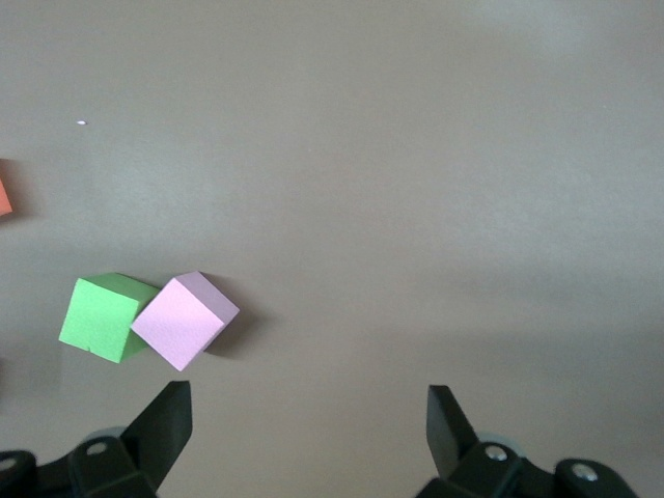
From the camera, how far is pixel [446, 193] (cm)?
40.3 cm
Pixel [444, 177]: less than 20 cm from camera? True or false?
false
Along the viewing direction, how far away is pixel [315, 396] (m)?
0.415 m
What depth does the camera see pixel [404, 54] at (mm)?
397 mm
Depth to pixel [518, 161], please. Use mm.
400 mm
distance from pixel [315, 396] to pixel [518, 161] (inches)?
12.4 in
